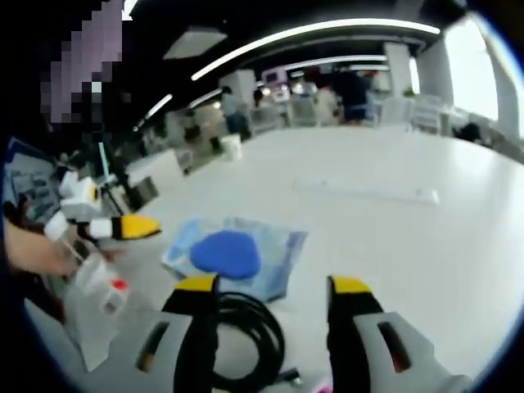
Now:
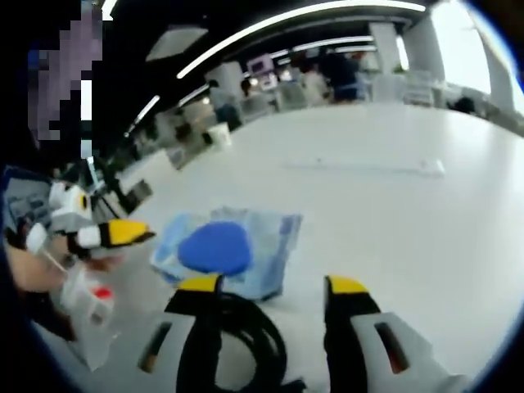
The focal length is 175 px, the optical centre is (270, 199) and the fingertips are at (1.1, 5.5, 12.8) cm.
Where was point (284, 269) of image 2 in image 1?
[289, 276]
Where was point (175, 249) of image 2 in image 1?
[187, 251]
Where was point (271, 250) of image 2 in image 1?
[278, 260]
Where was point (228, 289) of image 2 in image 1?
[235, 290]
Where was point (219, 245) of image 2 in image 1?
[231, 251]
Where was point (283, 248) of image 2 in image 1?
[289, 258]
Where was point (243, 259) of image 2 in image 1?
[252, 266]
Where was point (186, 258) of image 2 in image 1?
[198, 260]
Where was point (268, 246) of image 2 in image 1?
[275, 256]
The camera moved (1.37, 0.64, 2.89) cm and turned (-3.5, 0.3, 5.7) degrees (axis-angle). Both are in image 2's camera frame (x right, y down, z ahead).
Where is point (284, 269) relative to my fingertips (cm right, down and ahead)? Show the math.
Same point in image 1: (289, 276)
Lens distortion: too large to triangulate
Depth by eye ≈ 13.3 cm
Right of the camera ≈ 1.2 cm
Down from the camera ≈ 5.7 cm
Offset = (right, down, depth) − fingertips = (1.2, 5.7, 13.3) − (1.1, 5.5, 12.8) = (0.1, 0.2, 0.5) cm
Would closing now pinch that exact spot? maybe
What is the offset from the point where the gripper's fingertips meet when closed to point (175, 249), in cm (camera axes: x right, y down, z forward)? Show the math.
Same point in image 1: (187, 251)
Lens distortion: too large to triangulate
Depth by eye ≈ 22.0 cm
Right of the camera ≈ -13.8 cm
Down from the camera ≈ 7.3 cm
Offset = (right, down, depth) − fingertips = (-13.8, 7.3, 22.0) − (1.1, 5.5, 12.8) = (-14.9, 1.8, 9.2) cm
Would closing now pinch that exact spot? no
